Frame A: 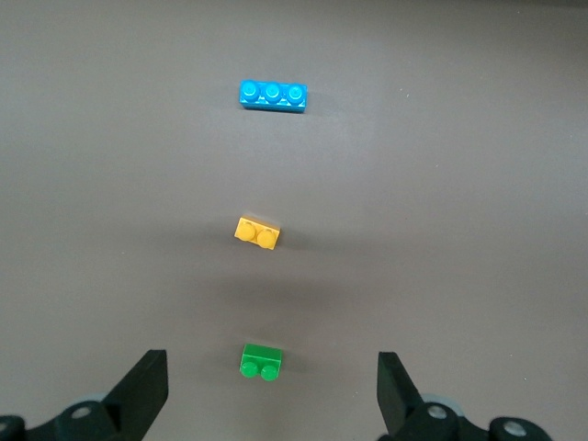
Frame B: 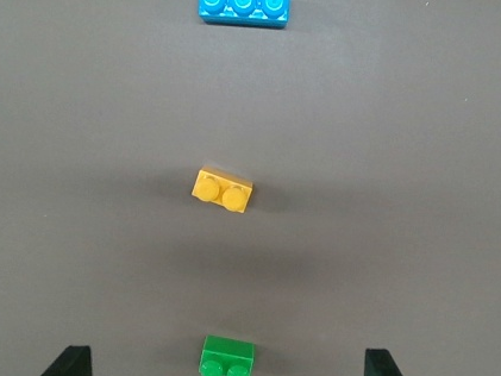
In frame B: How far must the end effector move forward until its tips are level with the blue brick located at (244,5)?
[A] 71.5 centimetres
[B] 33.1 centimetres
[B]
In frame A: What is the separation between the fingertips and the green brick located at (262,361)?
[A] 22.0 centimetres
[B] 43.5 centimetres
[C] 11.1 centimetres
[B]
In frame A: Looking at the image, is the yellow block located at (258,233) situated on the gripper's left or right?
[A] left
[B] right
[A]
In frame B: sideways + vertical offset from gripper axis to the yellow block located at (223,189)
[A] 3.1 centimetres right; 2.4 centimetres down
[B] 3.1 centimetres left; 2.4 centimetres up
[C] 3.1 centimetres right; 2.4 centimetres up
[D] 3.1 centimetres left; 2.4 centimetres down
[B]
